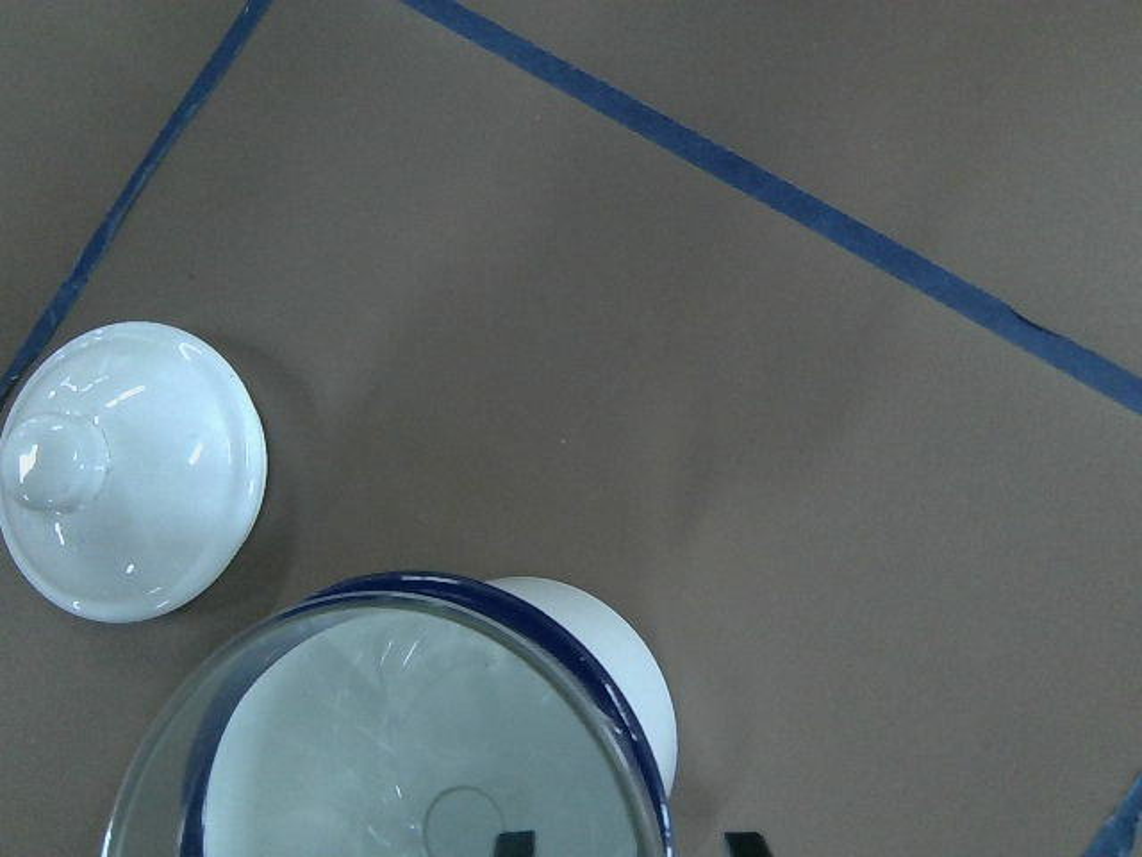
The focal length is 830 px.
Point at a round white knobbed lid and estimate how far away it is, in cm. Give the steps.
Location: (132, 441)
Edge pixels: (132, 322), (132, 620)
Span in the image = 620 - 322 = 298 px
Physical span ≈ 10.5 cm
Distance from the camera = focal length × physical span / span in the image = 830 × 10.5 / 298 = 29.2 cm
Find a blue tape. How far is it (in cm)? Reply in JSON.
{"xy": [239, 36], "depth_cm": 32.2}
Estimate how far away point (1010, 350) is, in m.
0.251
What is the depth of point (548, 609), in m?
0.240
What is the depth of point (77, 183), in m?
0.330
